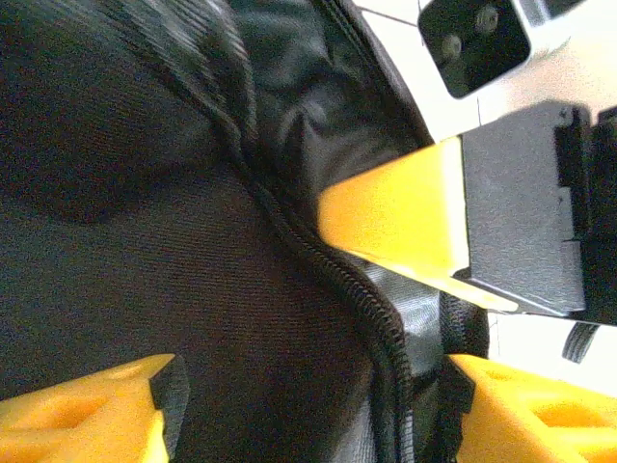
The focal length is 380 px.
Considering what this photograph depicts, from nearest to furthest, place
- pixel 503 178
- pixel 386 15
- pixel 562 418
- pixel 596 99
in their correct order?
pixel 562 418 < pixel 503 178 < pixel 386 15 < pixel 596 99

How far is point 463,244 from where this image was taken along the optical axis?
93 millimetres

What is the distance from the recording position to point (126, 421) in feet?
0.21

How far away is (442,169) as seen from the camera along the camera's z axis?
0.09 metres

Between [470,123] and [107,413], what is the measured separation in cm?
40.7

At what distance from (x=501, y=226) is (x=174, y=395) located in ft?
0.29

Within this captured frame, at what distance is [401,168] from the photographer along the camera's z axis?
0.322 feet

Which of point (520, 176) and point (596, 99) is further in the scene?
point (596, 99)

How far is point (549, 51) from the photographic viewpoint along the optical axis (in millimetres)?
134

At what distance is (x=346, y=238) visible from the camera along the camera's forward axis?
0.345ft

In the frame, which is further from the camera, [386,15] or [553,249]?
[386,15]

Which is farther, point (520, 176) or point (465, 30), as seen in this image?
point (465, 30)

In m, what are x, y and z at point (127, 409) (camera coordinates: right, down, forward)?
(-0.031, 0.031, 0.066)

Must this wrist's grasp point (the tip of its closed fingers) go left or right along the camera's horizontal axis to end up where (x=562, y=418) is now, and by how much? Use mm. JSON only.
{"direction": "right", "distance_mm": 47}

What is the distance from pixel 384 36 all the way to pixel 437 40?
15.3cm

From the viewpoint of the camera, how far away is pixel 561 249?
0.11 m

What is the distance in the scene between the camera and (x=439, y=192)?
9.3 centimetres

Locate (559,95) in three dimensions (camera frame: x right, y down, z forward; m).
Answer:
(0.378, -0.206, 0.564)

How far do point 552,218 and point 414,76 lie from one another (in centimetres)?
25.3

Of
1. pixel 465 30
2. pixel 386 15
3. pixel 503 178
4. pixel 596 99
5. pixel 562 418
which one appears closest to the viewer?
pixel 562 418

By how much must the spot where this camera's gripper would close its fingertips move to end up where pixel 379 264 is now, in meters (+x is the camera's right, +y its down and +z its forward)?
(0.020, -0.025, 0.020)

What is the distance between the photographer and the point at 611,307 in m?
0.10

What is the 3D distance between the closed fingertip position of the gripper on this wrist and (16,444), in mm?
58

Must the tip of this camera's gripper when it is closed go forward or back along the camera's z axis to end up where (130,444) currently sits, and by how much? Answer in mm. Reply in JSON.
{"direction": "back", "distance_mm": 28}

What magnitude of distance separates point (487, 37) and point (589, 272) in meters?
0.09

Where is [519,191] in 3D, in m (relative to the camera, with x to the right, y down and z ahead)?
(0.056, -0.011, 0.099)

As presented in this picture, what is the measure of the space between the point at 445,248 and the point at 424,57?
0.29m
